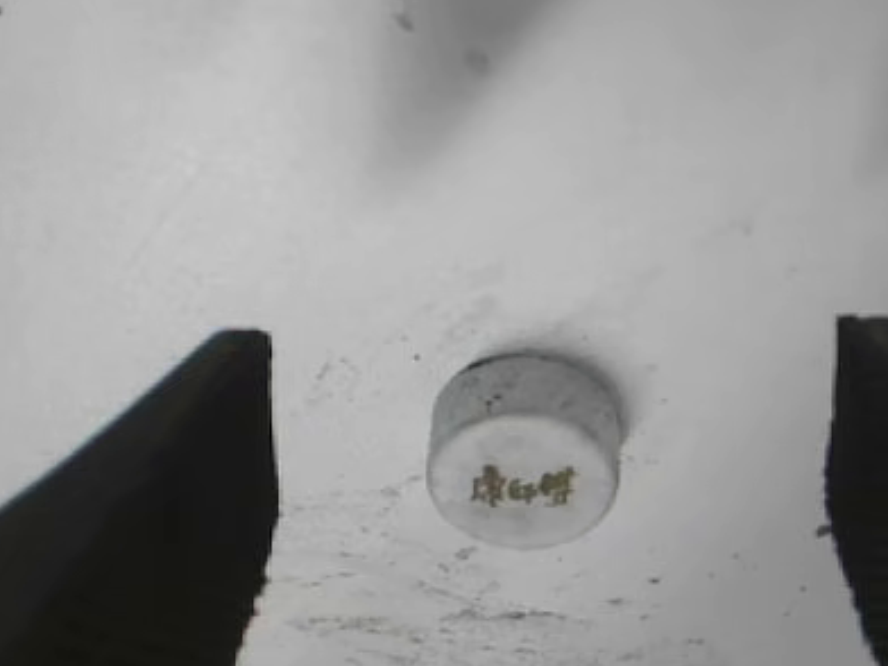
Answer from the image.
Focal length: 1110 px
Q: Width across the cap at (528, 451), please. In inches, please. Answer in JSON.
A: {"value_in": 1.1}
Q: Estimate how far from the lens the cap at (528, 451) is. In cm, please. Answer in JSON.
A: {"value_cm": 16.3}
